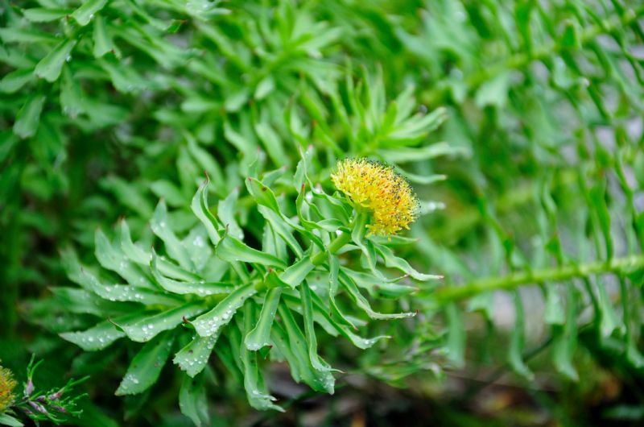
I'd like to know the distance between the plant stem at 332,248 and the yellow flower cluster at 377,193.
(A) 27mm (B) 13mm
A
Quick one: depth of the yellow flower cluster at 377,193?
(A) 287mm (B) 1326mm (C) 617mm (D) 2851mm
A
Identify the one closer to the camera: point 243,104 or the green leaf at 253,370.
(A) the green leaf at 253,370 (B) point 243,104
A
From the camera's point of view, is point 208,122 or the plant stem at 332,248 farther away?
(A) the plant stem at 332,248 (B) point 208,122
B
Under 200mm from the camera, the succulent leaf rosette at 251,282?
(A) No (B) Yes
A
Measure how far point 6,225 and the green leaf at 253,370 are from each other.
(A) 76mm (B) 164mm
B
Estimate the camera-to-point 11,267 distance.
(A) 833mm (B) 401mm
B
